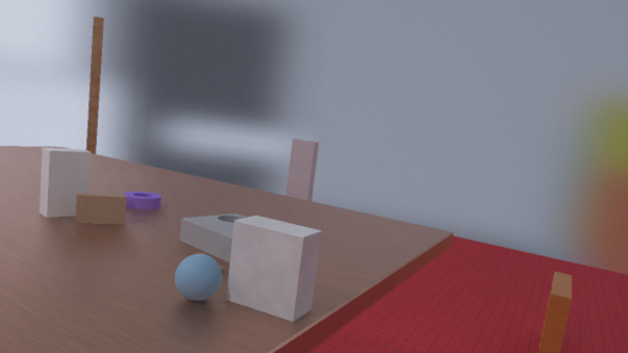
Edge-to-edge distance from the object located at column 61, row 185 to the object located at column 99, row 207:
3.2cm
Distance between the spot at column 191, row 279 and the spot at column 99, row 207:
32.3cm
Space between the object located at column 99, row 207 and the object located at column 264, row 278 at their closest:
29.8cm
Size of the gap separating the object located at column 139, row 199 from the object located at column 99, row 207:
10.7cm
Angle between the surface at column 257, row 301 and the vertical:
0 degrees
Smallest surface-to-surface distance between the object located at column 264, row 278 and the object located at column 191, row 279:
0.6cm
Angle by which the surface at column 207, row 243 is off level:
90 degrees
